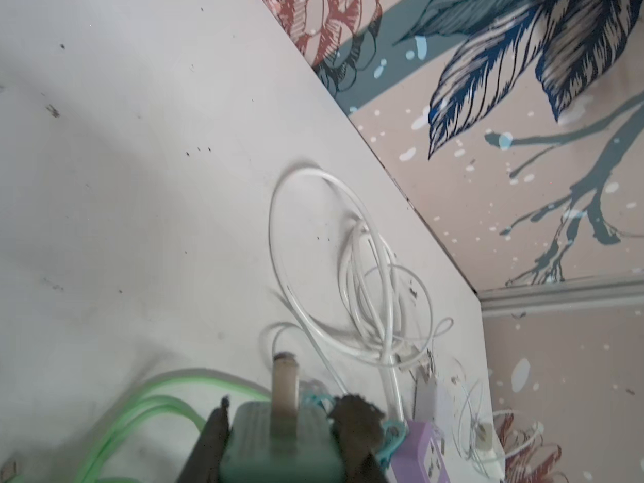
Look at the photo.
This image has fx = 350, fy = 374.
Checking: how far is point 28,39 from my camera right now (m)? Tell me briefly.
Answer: Maybe 0.161 m.
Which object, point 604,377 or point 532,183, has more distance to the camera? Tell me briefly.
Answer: point 604,377
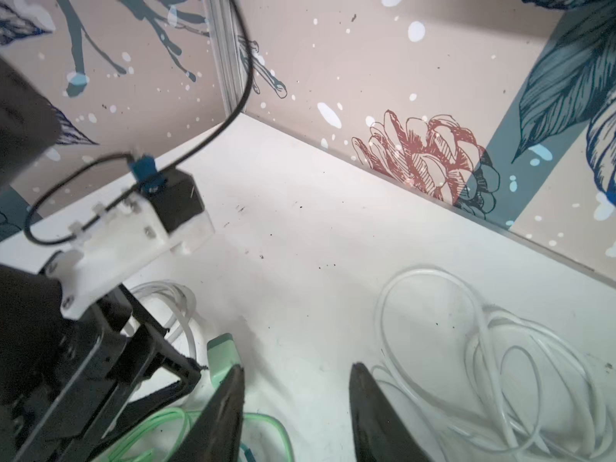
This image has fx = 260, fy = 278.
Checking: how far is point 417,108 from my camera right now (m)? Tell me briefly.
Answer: Maybe 0.428 m.
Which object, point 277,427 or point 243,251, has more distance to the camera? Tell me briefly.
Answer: point 243,251
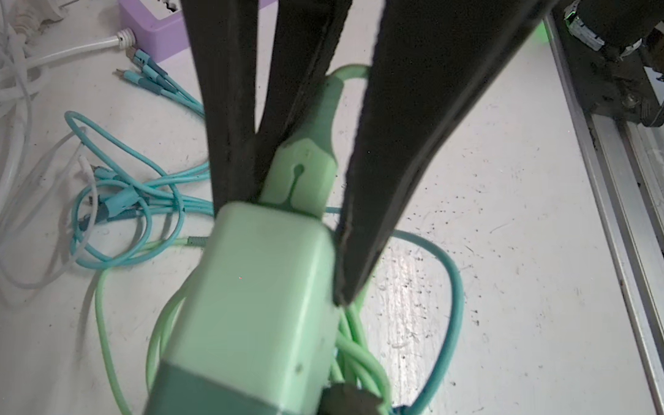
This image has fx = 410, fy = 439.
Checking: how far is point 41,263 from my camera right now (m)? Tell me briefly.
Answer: Maybe 0.220 m.
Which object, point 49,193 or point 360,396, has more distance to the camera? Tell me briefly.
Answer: point 49,193
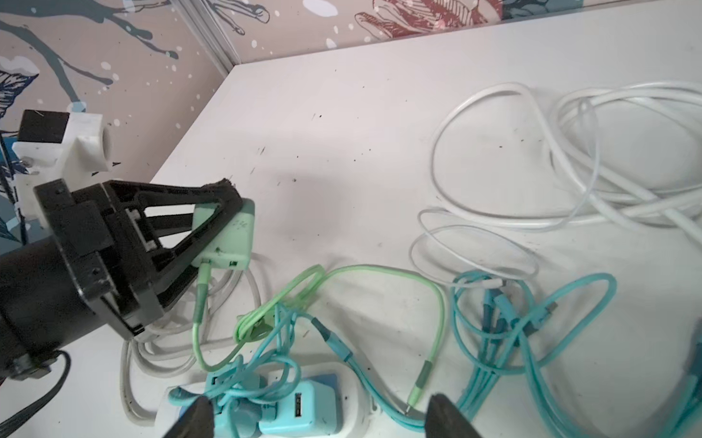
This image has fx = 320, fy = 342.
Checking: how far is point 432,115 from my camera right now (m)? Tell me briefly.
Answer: Maybe 0.389 m.
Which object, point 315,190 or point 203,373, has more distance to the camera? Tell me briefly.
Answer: point 315,190
